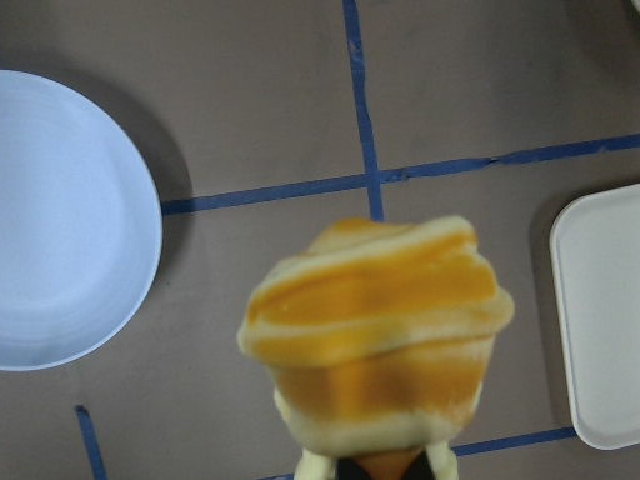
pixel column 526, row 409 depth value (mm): 482
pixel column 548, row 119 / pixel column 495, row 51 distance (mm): 64
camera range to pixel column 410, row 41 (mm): 410
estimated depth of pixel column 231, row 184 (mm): 425
